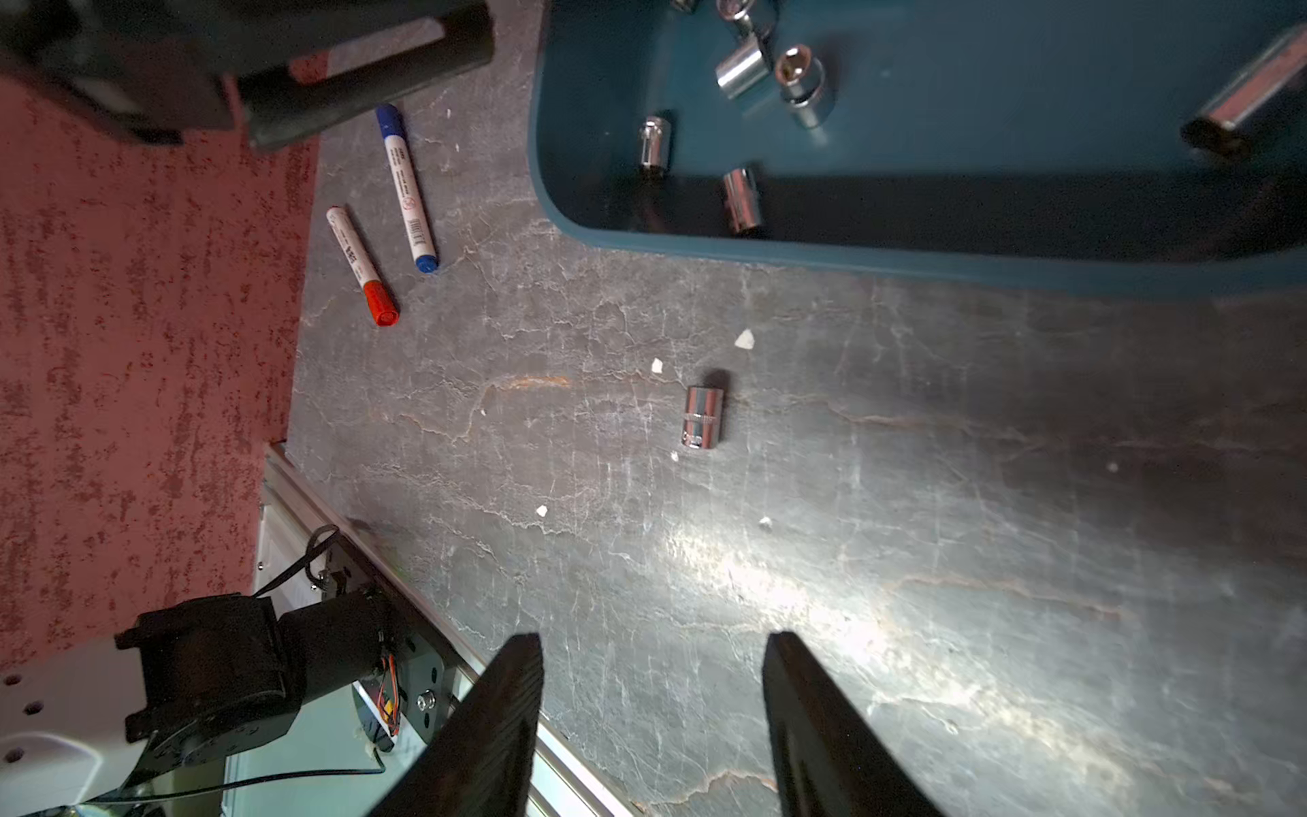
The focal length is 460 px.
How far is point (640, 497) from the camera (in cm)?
24.0
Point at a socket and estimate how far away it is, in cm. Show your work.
Position in the image: (701, 416)
Edge pixels: (700, 448), (706, 387)
Apparent size = sqrt((706 - 700)^2 + (448 - 387)^2) = 61 px
Physical size: about 2.6 cm
Distance from the camera = focal length * physical size / apparent size = 460 * 2.6 / 61 = 19.6 cm
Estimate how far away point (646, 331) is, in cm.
23.8
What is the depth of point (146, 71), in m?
0.082
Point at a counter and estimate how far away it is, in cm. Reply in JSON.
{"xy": [920, 565], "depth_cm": 16.9}
